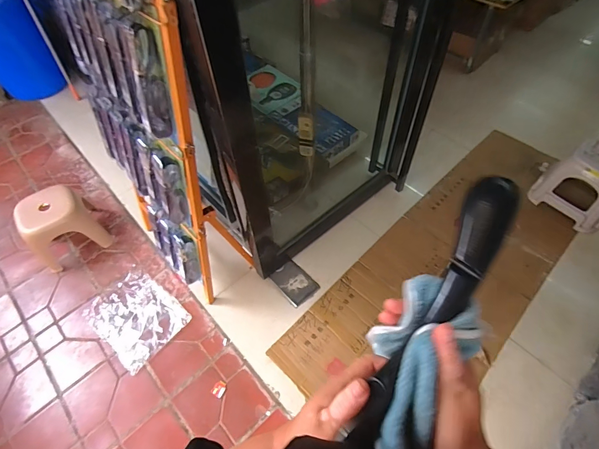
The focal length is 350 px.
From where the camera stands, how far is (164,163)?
89.5cm

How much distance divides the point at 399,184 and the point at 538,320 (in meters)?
0.758

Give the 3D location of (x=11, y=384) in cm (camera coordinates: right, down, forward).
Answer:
(-107.6, 60.1, 130.6)

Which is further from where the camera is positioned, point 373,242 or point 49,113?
point 49,113

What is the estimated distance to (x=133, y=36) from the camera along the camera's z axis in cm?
70.8

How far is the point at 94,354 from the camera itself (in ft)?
4.527

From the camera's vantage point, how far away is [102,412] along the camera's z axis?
1262mm

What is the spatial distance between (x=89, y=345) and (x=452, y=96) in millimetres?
2278

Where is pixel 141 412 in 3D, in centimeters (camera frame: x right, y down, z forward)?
(-58.2, 69.6, 127.3)

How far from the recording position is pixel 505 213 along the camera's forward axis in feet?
1.084

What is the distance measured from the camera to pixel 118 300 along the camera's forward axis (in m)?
1.500

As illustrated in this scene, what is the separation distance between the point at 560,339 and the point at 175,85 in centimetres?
149.9

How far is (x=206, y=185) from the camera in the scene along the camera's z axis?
1.488 meters

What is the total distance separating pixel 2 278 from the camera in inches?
60.93

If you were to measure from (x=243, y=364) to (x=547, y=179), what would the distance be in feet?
4.914

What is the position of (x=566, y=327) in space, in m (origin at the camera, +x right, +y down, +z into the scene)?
(0.991, 0.385, 1.255)

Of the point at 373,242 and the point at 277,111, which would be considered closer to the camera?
the point at 373,242

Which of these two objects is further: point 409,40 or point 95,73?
point 409,40

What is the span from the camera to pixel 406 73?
48.73 inches

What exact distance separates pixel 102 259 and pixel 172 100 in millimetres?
1144

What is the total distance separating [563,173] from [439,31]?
33.48 inches

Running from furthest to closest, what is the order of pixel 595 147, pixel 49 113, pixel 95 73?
pixel 49 113 → pixel 595 147 → pixel 95 73

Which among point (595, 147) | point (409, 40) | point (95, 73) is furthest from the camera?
point (595, 147)
